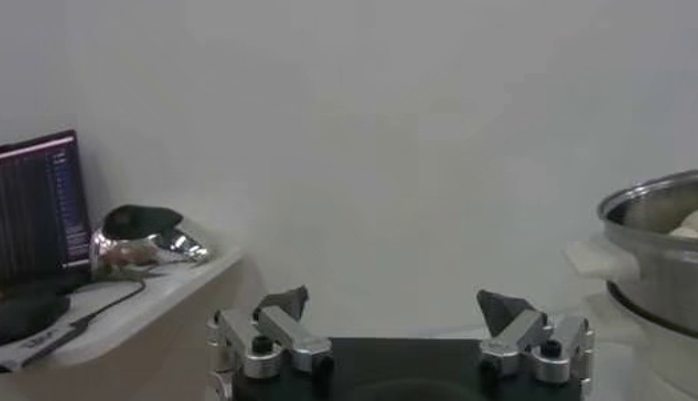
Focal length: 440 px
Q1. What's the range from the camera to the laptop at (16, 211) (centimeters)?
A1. The depth is 76.5 centimeters.

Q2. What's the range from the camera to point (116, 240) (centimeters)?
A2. The depth is 68.6 centimeters.

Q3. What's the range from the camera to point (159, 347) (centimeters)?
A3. The depth is 79.7 centimeters.

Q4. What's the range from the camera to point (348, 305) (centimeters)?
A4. The depth is 71.3 centimeters.

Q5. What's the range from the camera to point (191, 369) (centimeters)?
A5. The depth is 79.3 centimeters.

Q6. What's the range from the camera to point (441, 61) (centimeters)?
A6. The depth is 62.9 centimeters.

